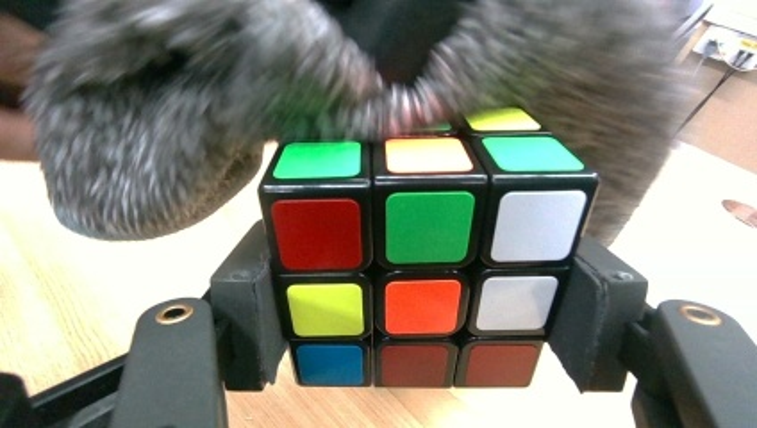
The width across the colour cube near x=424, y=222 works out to 5.8 cm.
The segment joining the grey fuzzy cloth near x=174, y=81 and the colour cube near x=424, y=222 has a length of 6.5 cm.
